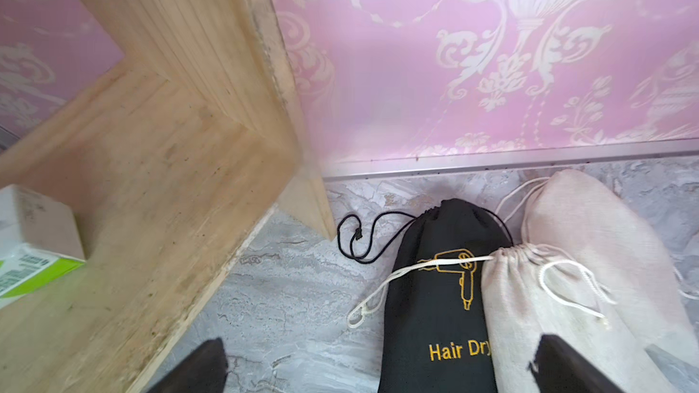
sensor-to-larger beige bag at column 575, row 217 distance:
41cm
the black pouch gripper-relative location:
6cm to the right, 22cm down and 14cm forward
end effector lateral offset to the larger beige bag at column 575, row 217:
24cm to the right
